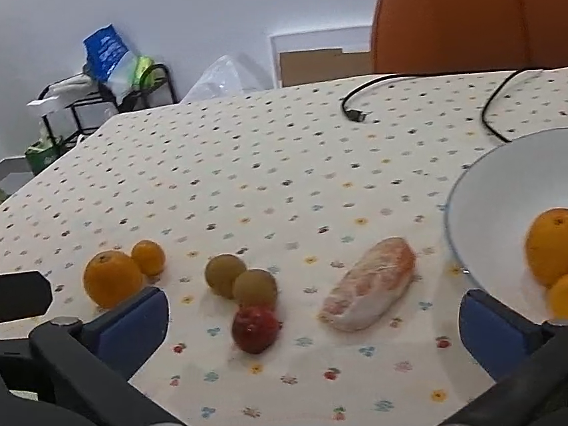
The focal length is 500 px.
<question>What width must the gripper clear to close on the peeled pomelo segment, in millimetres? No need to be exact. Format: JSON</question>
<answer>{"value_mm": 30}</answer>
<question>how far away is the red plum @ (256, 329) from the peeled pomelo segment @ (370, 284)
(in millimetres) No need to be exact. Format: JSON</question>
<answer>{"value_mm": 61}</answer>
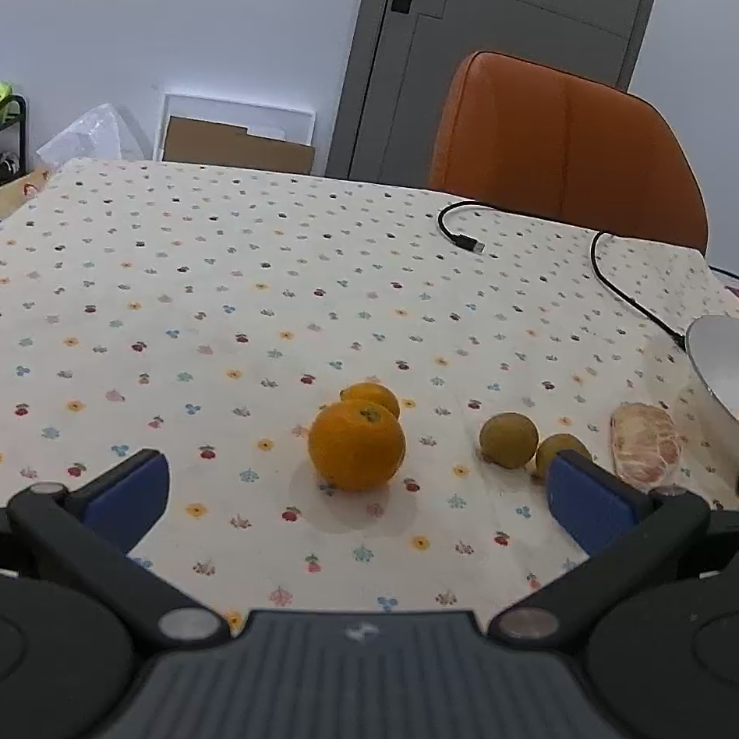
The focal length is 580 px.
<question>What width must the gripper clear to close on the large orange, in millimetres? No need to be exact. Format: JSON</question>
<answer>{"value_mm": 38}</answer>
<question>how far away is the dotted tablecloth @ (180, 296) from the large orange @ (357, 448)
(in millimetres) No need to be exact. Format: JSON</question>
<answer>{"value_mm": 159}</answer>
